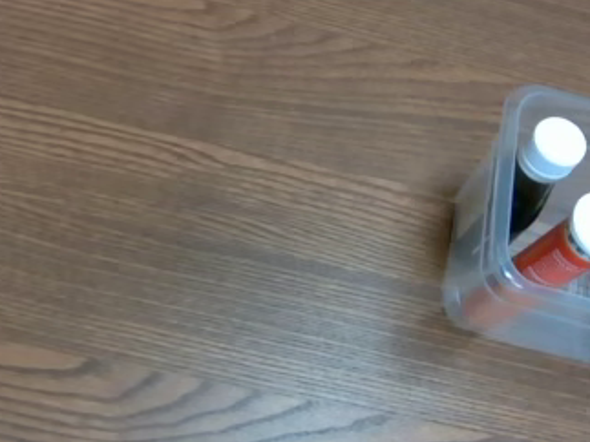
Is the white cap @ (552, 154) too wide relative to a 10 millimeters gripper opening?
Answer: yep
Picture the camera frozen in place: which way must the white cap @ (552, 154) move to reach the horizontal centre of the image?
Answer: left
